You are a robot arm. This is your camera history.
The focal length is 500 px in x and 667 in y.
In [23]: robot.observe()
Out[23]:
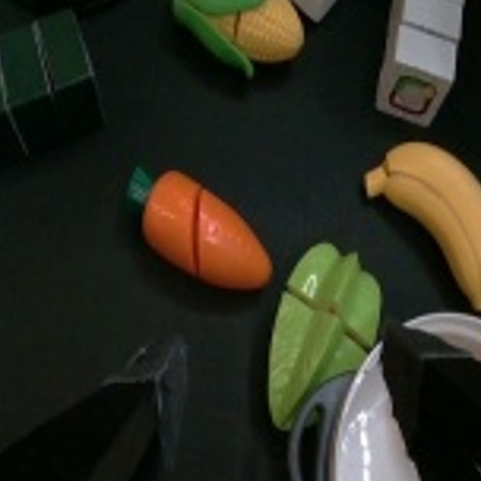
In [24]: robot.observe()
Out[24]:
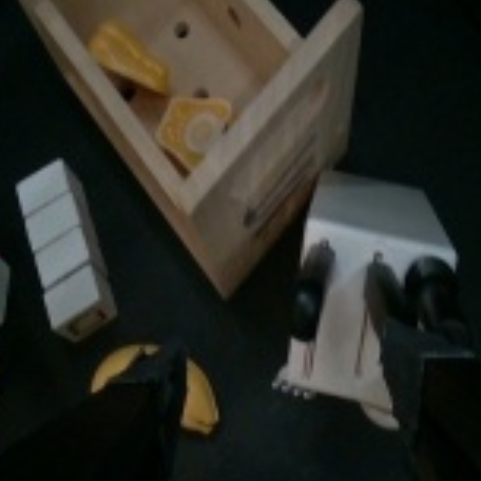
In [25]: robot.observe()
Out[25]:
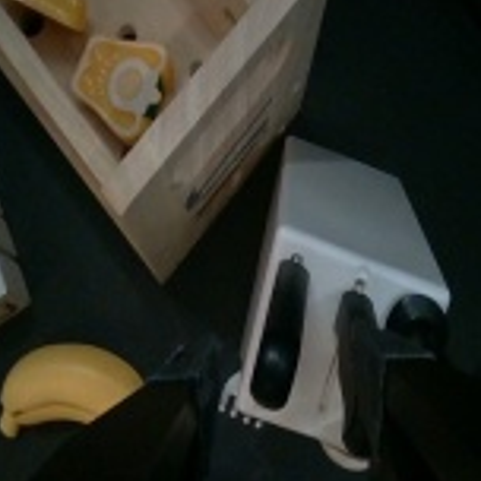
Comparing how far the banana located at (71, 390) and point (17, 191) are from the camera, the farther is point (17, 191).
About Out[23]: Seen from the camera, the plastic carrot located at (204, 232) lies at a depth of 25 cm.
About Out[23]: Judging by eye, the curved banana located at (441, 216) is 27 cm from the camera.
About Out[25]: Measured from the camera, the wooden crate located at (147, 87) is 29 cm away.
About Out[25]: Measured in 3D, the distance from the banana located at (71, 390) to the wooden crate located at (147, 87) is 13 cm.
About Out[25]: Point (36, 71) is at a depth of 25 cm.
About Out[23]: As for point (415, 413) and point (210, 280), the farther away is point (210, 280).
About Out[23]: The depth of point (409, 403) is 12 cm.
